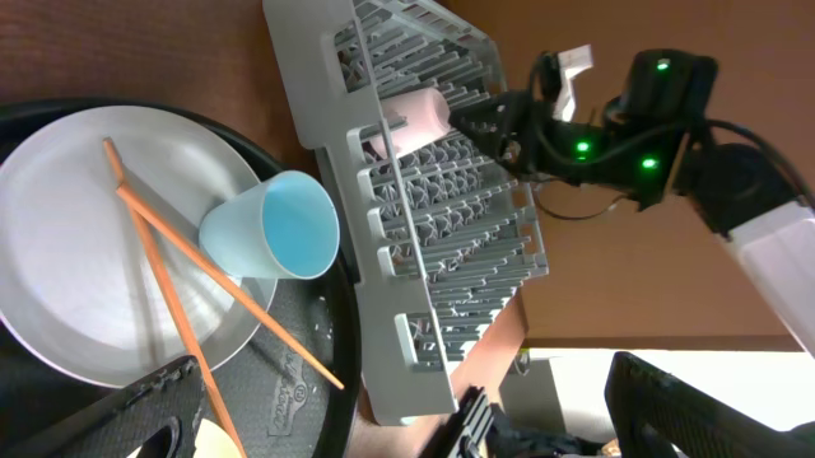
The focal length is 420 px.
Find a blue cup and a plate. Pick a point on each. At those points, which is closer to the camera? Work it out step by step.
Blue cup: at (282, 228), depth ~ 33.0 cm
Plate: at (83, 309), depth ~ 24.5 cm
Compare the depths: 24.5 < 33.0
Closer to the camera: plate
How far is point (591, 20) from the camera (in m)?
0.766
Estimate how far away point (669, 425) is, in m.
0.074
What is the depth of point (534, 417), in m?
2.758
